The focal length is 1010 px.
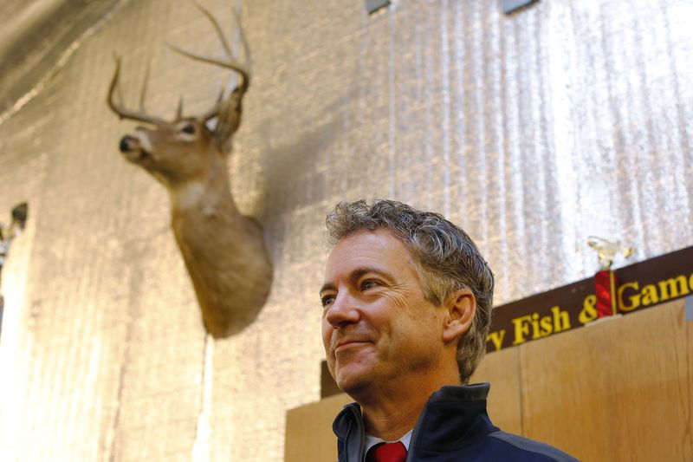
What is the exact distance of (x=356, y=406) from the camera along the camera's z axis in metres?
1.47

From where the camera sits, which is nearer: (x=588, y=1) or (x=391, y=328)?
(x=391, y=328)

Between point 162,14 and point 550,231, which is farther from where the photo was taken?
point 162,14

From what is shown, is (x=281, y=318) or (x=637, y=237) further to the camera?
(x=281, y=318)

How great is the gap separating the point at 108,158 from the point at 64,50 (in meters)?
1.35

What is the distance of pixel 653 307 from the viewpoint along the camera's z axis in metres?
2.57

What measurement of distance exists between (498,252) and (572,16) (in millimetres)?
967

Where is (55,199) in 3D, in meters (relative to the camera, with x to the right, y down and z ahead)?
(-1.72, -0.18, 5.95)

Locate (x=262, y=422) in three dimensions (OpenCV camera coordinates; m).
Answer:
(-0.36, 0.82, 4.32)

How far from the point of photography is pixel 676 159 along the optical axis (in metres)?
3.36

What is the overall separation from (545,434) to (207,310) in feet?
7.45

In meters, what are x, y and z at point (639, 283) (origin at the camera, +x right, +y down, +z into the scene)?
(0.87, 0.15, 2.97)

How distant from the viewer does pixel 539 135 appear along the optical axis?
150 inches

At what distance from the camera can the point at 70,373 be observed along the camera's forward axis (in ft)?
17.3

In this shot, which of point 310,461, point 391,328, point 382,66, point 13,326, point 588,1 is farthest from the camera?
point 13,326

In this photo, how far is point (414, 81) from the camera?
439 cm

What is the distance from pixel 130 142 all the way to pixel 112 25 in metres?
2.22

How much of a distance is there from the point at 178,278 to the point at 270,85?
3.54 feet

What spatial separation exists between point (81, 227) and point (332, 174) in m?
1.81

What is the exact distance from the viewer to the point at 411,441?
1.34 metres

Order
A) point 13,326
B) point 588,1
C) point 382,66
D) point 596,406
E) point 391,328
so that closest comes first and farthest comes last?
point 391,328 → point 596,406 → point 588,1 → point 382,66 → point 13,326

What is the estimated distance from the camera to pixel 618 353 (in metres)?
2.60

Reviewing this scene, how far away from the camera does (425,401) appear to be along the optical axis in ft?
4.66
